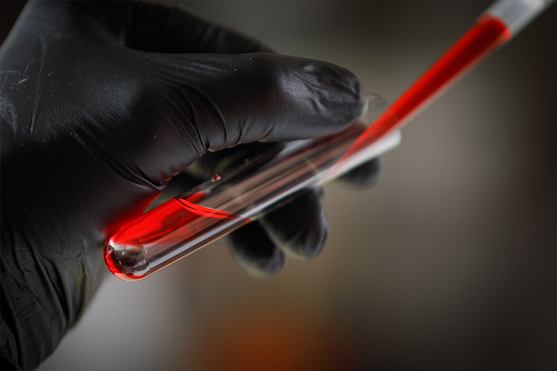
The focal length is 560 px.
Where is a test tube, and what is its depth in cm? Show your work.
Position in the image: (237, 198)
Edges: (106, 265), (398, 132)
Size in pixels = sqrt((398 - 106)^2 + (265 - 132)^2) = 321 px
Physical size ≈ 9.3 cm
Distance = focal length * physical size / size in pixels = 560 * 9.3 / 321 = 16.2 cm
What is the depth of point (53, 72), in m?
0.156
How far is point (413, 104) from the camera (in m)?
0.153
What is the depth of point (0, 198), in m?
0.145
